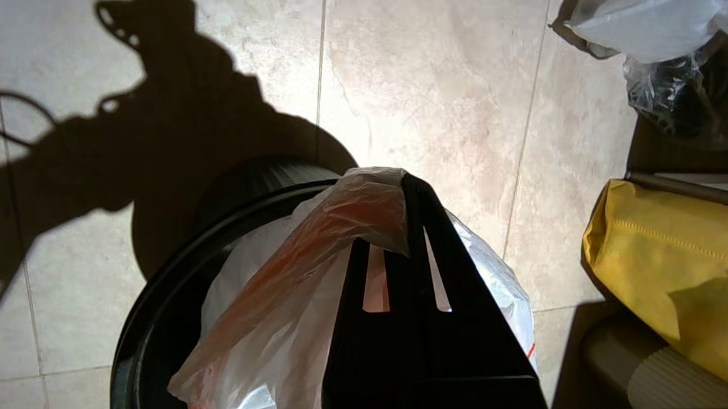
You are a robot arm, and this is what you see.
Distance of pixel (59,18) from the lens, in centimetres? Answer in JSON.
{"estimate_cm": 37.6}
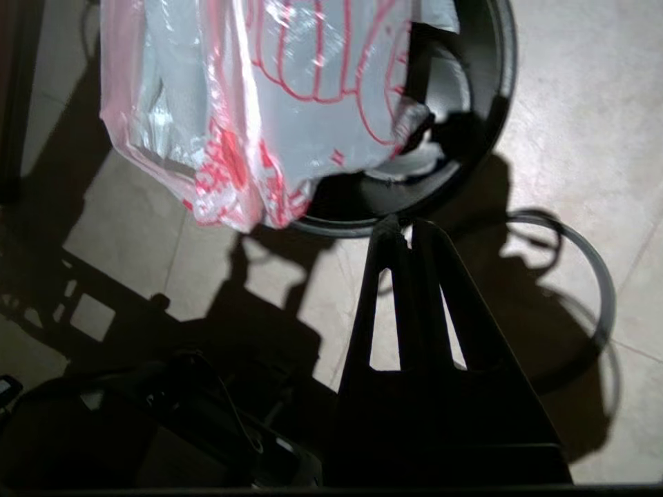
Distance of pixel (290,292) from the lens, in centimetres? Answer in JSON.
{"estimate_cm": 68.1}
